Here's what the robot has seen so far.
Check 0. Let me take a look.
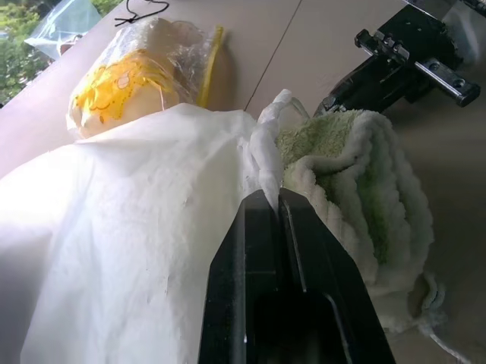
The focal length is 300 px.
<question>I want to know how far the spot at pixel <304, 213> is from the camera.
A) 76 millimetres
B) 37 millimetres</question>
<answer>A)</answer>
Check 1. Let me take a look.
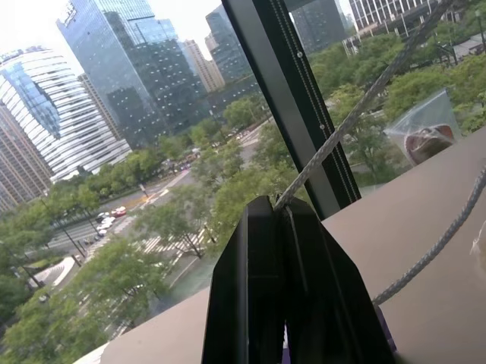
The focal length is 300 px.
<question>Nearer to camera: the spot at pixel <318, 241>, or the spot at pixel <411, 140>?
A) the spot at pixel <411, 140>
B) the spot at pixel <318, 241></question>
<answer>B)</answer>
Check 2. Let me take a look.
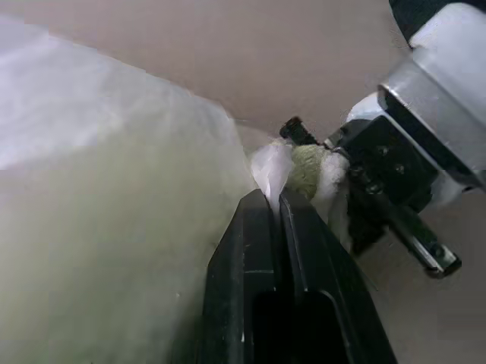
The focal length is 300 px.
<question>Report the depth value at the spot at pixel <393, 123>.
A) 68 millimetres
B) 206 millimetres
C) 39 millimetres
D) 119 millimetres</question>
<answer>D)</answer>
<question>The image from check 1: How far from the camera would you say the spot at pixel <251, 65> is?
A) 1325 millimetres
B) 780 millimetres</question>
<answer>B)</answer>
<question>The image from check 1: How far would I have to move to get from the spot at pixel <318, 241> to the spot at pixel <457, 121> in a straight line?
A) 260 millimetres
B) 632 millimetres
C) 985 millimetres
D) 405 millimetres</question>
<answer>C)</answer>
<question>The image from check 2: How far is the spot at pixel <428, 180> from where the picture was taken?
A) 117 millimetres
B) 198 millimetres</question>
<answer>A)</answer>
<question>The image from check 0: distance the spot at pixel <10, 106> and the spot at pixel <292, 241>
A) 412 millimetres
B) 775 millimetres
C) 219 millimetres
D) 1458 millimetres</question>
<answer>B)</answer>
